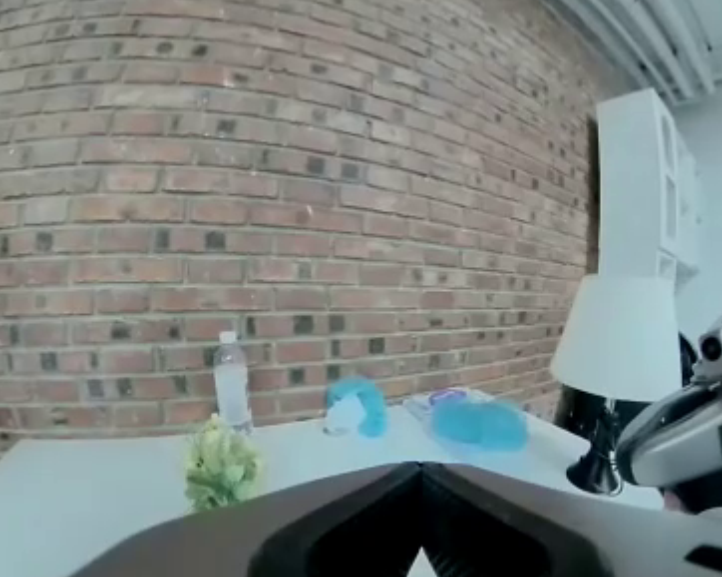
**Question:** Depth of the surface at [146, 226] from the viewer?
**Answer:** About 0.550 metres.

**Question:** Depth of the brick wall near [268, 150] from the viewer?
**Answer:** About 0.624 metres.

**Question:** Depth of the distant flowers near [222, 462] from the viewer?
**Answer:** About 0.384 metres.

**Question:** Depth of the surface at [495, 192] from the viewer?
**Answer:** About 0.855 metres.

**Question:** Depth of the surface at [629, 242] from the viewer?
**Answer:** About 0.861 metres.

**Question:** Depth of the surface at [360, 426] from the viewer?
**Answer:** About 0.631 metres.

